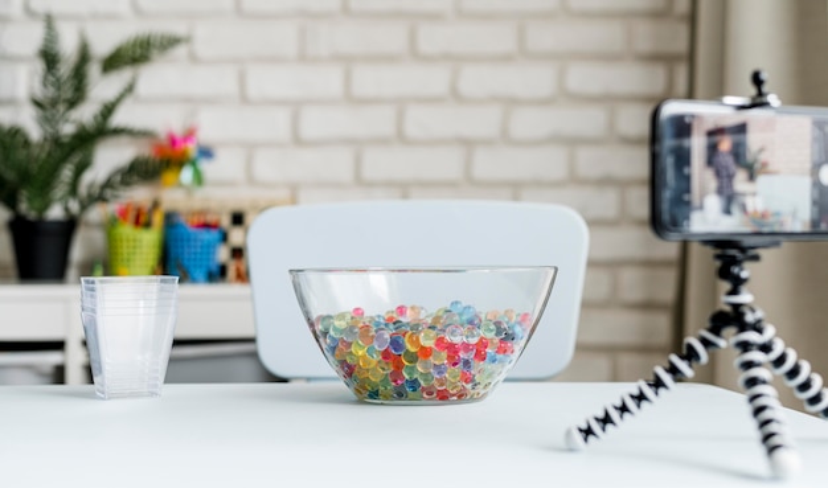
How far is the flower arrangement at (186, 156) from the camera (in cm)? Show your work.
Edge pixels: (153, 155), (214, 155)
Real size ≈ 11.3 cm
Size in the image = 214 − 153 = 61 px
Focal length ≈ 1630 px
Depth = focal length × real size / size in the image = 1630 × 11.3 / 61 = 302.0 cm
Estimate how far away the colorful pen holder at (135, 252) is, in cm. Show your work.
Edge pixels: (107, 249), (161, 249)
Real size ≈ 9.7 cm
Size in the image = 161 − 107 = 54 px
Depth = focal length × real size / size in the image = 1630 × 9.7 / 54 = 292.8 cm
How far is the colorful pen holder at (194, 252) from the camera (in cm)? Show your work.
Edge pixels: (180, 216), (180, 281)
Real size ≈ 11.8 cm
Size in the image = 281 − 216 = 65 px
Depth = focal length × real size / size in the image = 1630 × 11.8 / 65 = 295.9 cm
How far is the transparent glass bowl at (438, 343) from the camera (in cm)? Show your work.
Edge pixels: (290, 279), (556, 276)
Real size ≈ 22.1 cm
Size in the image = √((556 − 290)² + (279 − 276)²) = 266 px
Depth = focal length × real size / size in the image = 1630 × 22.1 / 266 = 135.4 cm
